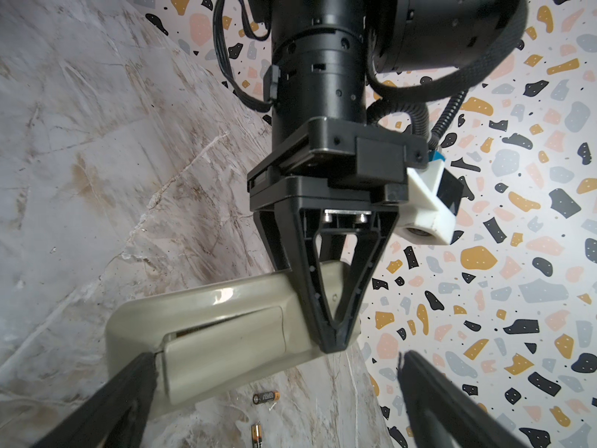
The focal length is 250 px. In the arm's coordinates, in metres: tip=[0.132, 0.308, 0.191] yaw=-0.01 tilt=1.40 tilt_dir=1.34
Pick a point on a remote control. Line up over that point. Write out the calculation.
Remote control: at (237, 307)
Where the gripper would land: (206, 387)
Offset right in the image ≈ -0.004 m
Offset up in the image ≈ 0.028 m
Image right, in the arm's axes = (cos(yaw), sin(yaw)) = (cos(-0.01), sin(-0.01)) = (1.000, -0.010)
Image up, in the arm's axes = (-sin(yaw), cos(yaw)) = (0.010, 1.000)
Move = offset right × image right + offset up × image up = -0.004 × (1.000, -0.010) + 0.028 × (0.010, 1.000) = (-0.004, 0.028) m
Target = tip + move = (0.132, 0.308) + (-0.004, 0.028) = (0.128, 0.336) m
Length of the move = √((-0.004)² + 0.028²) = 0.028 m
Lined up already (within 0.02 m)? 0.028 ≥ 0.02, so no
